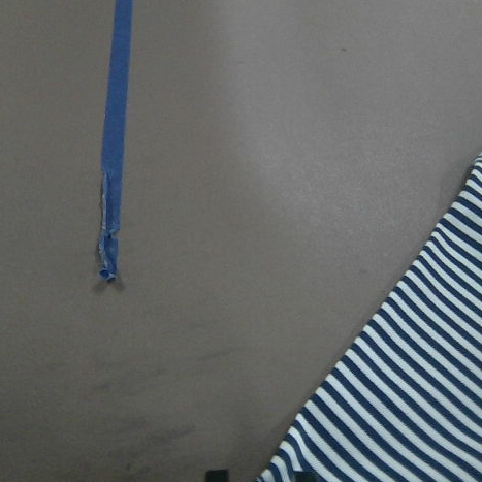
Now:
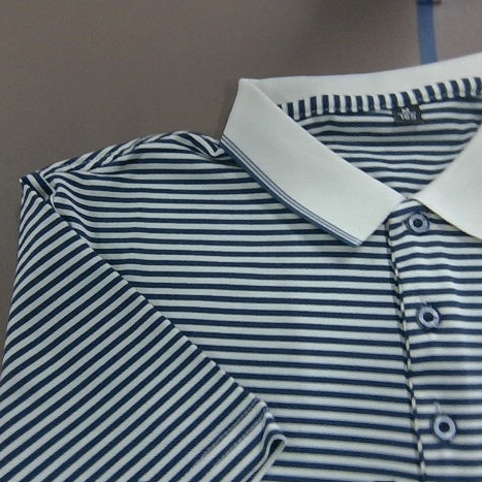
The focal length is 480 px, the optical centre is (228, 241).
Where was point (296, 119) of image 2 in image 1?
out of view
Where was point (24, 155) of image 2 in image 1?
[422, 145]
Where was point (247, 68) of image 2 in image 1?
out of view
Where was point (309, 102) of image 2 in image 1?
out of view
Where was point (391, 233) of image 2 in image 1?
out of view
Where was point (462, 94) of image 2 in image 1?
out of view
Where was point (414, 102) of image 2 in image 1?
out of view
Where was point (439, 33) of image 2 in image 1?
out of view
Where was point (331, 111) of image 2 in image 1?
out of view
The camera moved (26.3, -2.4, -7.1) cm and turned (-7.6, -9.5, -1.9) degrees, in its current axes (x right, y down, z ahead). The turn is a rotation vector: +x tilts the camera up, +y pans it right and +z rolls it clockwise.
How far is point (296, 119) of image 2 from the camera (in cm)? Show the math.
Same point in image 1: out of view, so can't triangulate
Estimated depth: about 27.4 cm
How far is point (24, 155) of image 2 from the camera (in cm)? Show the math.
Same point in image 1: (422, 145)
Lens distortion: small
With the camera's turn undone = (422, 145) rotated by (7.6, 9.5, 1.9) degrees = (537, 73)
Parallax in x = 537 - 24 = 513 px
Pixels from centre = 537 - 228 = 309 px
Depth = (focal length * move right - pixels from centre * move ahead) / parallax = (480 * 26.3 - 309 * (-7.1)) / 513 = (12624 - (-2193.9)) / 513 = 14817.9 / 513 = 28.9 cm
